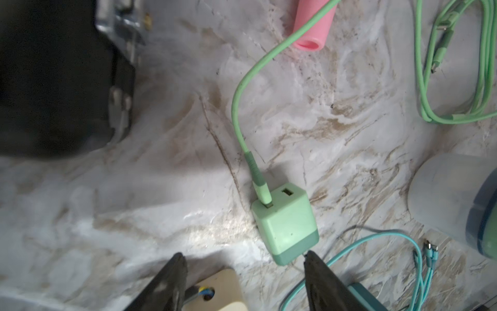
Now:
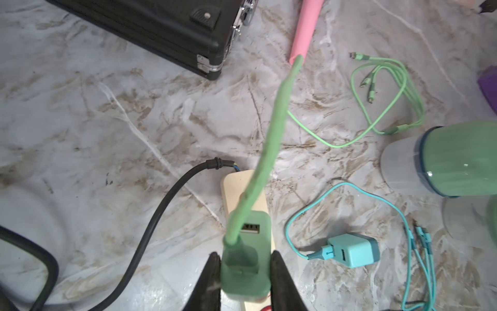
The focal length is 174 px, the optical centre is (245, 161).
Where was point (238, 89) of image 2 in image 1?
[184, 135]
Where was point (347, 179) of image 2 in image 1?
[363, 225]
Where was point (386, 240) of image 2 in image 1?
[391, 271]
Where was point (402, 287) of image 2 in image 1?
[395, 302]
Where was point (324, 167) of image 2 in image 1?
[336, 220]
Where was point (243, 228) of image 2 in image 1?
moved
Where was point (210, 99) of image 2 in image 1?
[127, 174]
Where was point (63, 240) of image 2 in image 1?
out of view
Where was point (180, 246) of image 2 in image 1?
out of view
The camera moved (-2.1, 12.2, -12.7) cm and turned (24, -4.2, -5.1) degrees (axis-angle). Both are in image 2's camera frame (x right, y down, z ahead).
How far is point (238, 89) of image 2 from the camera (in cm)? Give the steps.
Match in image 1: (184, 135)
Lens distortion: small
Without the rotation = (184, 135) rotated by (-24, 4.2, 5.1) degrees = (196, 204)
Parallax in y = 204 − 89 = 115 px
Pixels from centre = 204 − 161 = 43 px
Depth = (focal length × move down − pixels from centre × move ahead) ÷ parallax = (174 × 12.2 − 43 × (-12.7)) ÷ 115 = (2122.8 − (-546.1)) ÷ 115 = 2668.9 ÷ 115 = 23.2 cm
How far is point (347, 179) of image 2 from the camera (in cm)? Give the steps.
Match in image 1: (363, 225)
Lens distortion: small
Without the rotation = (363, 225) rotated by (-24, 4.2, 5.1) degrees = (416, 357)
Parallax in y = 357 − 179 = 178 px
Pixels from centre = 357 − 161 = 196 px
Depth = (focal length × move down − pixels from centre × move ahead) ÷ parallax = (174 × 12.2 − 196 × (-12.7)) ÷ 178 = (2122.8 − (-2489.2)) ÷ 178 = 4612 ÷ 178 = 25.9 cm
